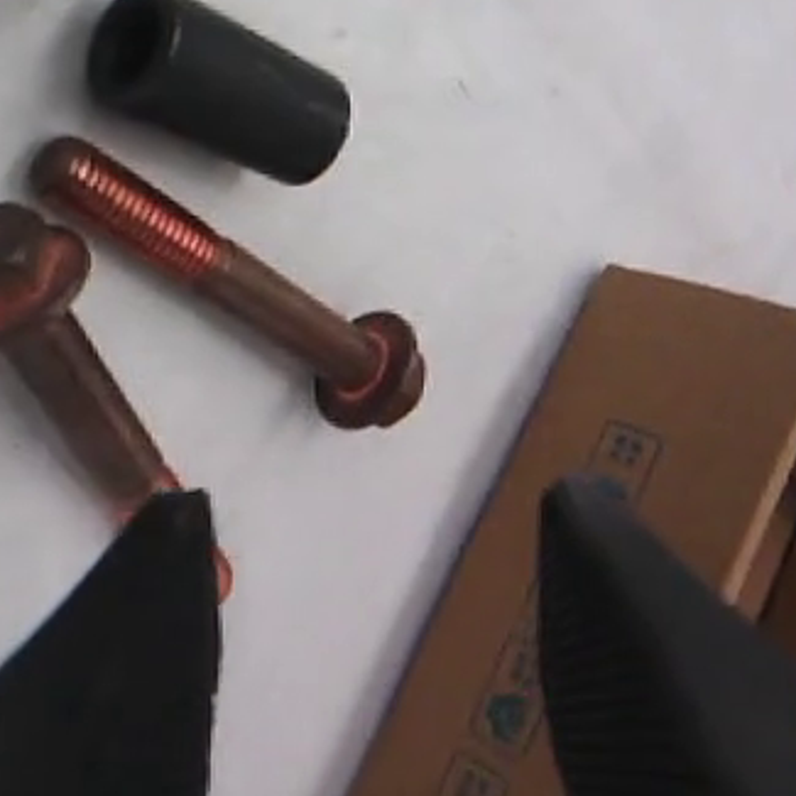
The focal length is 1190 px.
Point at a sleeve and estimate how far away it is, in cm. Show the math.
Location: (216, 77)
Edge pixels: (97, 27), (340, 148)
Apparent span = √((340 − 97)² + (148 − 27)²) = 271 px
Physical span ≈ 3.7 cm
Distance = focal length × physical span ÷ apparent span = 1190 × 3.7 ÷ 271 = 16.2 cm
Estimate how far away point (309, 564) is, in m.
0.201
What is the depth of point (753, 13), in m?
0.268
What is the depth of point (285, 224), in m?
0.186
